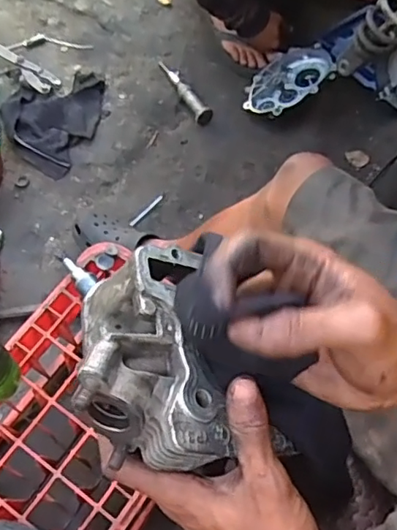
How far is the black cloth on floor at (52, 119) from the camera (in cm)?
124.4
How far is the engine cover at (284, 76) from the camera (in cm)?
121.0
